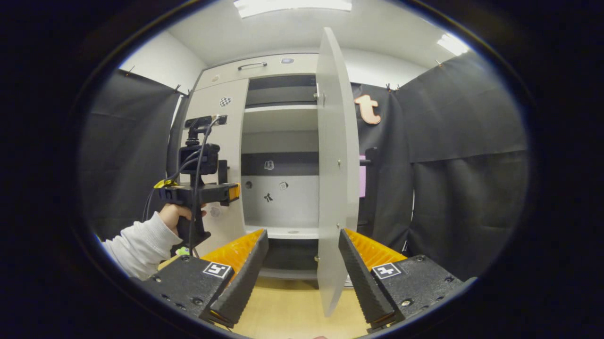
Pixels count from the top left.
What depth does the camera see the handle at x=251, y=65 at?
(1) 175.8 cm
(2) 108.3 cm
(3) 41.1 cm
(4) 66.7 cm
(3) 41.1 cm
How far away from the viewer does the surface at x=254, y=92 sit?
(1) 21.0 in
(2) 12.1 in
(1) 21.0 in
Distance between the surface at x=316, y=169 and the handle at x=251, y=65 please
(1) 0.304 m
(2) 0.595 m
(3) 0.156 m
(2) 0.595 m
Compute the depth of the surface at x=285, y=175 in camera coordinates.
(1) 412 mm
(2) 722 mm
(2) 722 mm
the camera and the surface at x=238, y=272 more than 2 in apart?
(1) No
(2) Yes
(2) Yes
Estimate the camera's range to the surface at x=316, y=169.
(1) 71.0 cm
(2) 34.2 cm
(1) 71.0 cm
